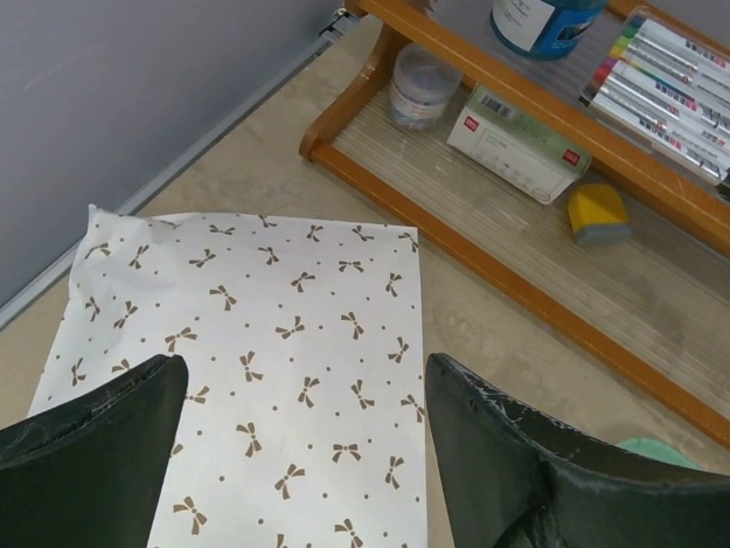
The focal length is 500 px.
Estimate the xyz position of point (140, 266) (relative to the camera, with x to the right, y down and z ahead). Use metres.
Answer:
(-0.140, -0.004, 0.304)

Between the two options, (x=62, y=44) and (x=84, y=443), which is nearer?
(x=84, y=443)

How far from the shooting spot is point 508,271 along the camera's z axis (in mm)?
444

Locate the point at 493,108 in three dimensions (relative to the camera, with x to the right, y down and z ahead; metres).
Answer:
(0.109, -0.141, 0.440)

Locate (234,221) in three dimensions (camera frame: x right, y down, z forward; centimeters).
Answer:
(-9.2, -3.7, 34.6)

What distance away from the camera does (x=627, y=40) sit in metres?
0.358

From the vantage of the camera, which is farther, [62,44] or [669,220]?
[669,220]

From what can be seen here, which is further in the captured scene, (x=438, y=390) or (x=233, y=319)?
(x=233, y=319)

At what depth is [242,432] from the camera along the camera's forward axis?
260 mm

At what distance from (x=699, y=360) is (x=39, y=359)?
1.824 feet

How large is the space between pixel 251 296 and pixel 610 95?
0.263 metres

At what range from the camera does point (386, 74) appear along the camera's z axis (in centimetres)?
49.0

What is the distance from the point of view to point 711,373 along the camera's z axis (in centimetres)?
46.1

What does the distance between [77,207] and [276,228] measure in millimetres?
207

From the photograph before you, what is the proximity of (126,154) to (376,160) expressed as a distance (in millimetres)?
228

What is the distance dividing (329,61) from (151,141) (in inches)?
7.94

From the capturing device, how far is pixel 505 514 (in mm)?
86

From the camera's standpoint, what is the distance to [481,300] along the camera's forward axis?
0.451 m

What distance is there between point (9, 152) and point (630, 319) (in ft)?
1.711

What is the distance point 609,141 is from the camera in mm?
329

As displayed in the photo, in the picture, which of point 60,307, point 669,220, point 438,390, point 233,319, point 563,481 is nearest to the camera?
point 563,481

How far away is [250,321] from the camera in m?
0.293

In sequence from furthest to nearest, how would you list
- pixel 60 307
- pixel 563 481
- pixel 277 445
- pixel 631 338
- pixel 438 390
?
pixel 631 338 > pixel 60 307 > pixel 277 445 > pixel 438 390 > pixel 563 481
